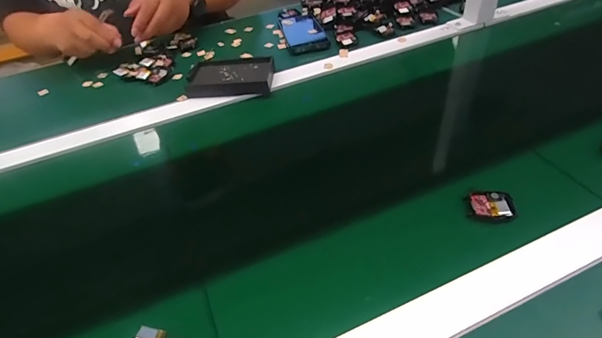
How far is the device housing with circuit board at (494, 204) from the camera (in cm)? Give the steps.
Opposite edges: (469, 206), (514, 206)
Physical size across the view: about 4.8 cm
Size in pixels = 514 - 469 = 45 px
Focal length: about 380 px
Distance from the camera = focal length * physical size / size in pixels = 380 * 4.8 / 45 = 40.5 cm
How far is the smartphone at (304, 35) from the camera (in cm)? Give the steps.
Opposite edges: (284, 38), (324, 30)
Physical size across the view: about 8.1 cm
Size in pixels = sqrt((324 - 284)^2 + (38 - 30)^2) = 41 px
Distance from the camera = focal length * physical size / size in pixels = 380 * 8.1 / 41 = 75.1 cm
